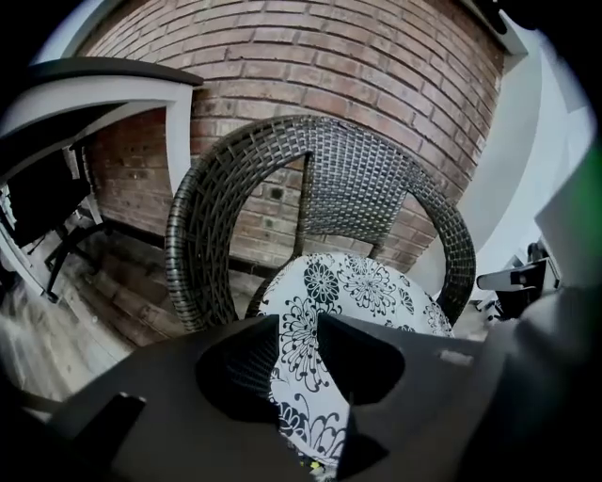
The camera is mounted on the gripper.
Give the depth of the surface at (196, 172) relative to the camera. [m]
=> Approximately 0.10 meters
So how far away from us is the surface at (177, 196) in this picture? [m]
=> Approximately 0.09 meters
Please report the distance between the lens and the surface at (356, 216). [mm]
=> Approximately 338 millimeters
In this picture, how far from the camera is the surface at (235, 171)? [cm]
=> Approximately 15 centimeters
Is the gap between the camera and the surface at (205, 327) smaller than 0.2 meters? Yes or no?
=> Yes
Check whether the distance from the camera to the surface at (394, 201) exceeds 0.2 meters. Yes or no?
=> Yes
